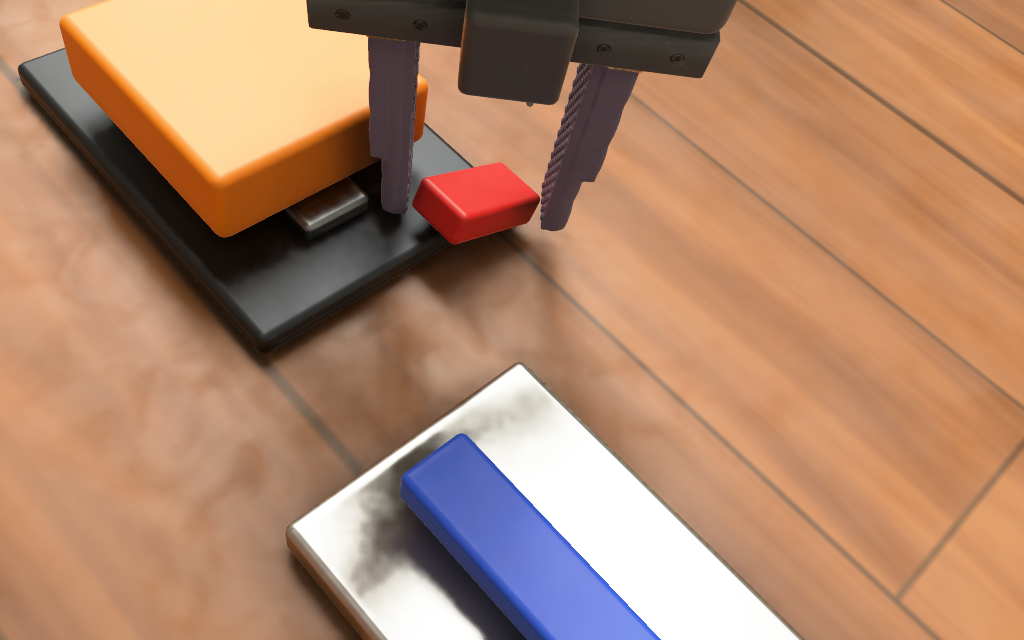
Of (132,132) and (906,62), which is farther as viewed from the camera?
(906,62)

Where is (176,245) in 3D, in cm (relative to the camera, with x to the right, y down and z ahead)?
(-14.3, -3.2, 40.4)

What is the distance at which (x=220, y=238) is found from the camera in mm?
408

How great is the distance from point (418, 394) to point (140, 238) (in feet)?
0.472

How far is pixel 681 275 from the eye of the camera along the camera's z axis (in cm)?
45.8

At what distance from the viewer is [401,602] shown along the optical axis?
32.8 centimetres

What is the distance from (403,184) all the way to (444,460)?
0.430 ft

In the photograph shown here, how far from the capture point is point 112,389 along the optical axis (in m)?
0.374

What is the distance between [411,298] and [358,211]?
46 mm

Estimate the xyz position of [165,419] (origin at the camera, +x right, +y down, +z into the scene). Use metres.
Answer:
(-0.135, 0.039, 0.371)

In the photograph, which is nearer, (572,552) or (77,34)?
(572,552)

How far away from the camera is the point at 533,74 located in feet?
0.923

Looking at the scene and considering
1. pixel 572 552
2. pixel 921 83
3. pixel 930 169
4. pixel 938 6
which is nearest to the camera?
pixel 572 552

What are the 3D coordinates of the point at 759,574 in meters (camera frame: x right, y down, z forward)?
(0.097, 0.100, 0.373)

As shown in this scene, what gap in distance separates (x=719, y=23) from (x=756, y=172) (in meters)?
0.232

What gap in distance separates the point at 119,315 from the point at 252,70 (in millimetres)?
117

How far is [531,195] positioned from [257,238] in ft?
0.408

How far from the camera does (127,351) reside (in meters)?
0.385

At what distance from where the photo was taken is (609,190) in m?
0.484

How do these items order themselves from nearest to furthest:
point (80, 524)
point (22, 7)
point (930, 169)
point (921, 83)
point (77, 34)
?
point (80, 524)
point (77, 34)
point (22, 7)
point (930, 169)
point (921, 83)

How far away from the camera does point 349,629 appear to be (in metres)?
0.335

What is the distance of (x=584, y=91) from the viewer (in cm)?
34.2

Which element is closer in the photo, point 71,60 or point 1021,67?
point 71,60
